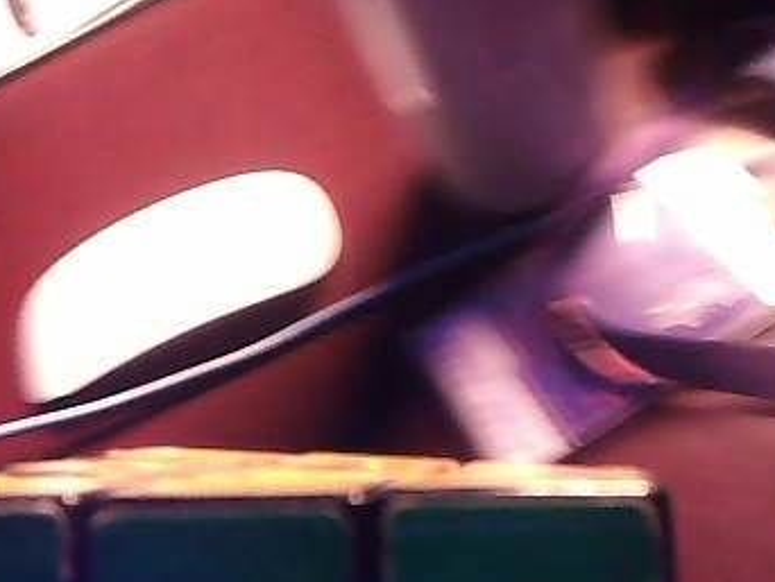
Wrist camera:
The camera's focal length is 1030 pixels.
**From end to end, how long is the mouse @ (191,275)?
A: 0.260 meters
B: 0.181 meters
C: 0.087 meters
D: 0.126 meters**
D

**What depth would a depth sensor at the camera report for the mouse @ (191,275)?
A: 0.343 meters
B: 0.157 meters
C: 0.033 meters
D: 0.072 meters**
A

